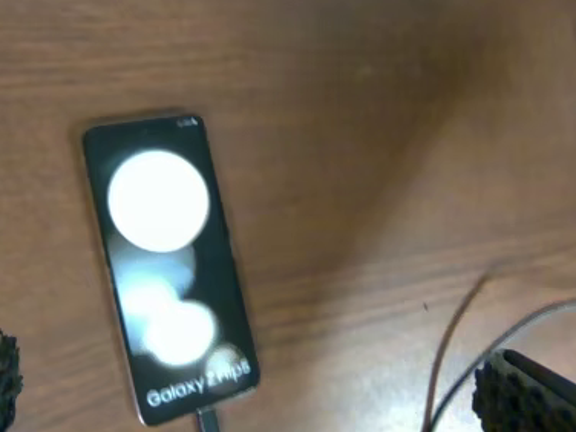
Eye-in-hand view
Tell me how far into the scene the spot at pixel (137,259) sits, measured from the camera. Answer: 0.269 metres.
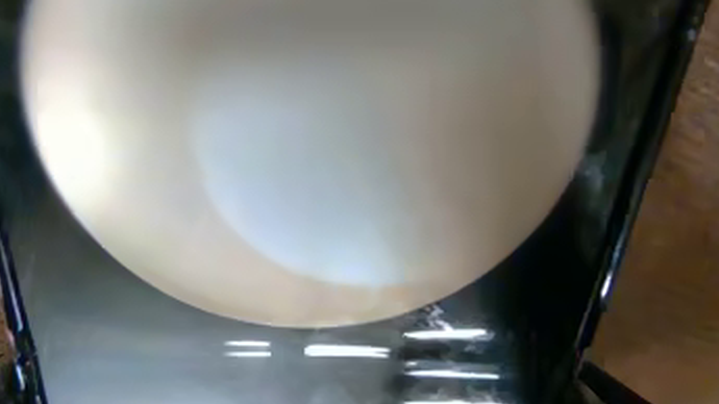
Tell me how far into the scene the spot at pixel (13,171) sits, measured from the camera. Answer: 0.071 metres.
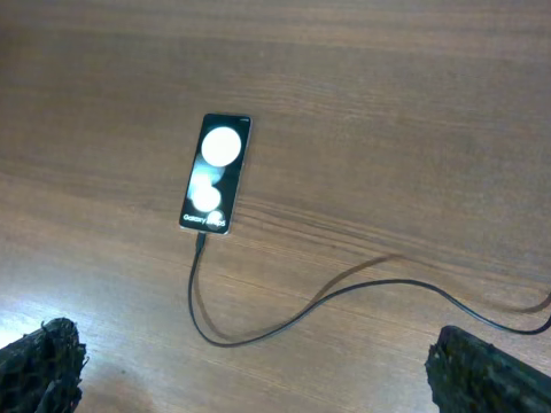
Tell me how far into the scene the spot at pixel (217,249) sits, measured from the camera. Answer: 0.482 metres.
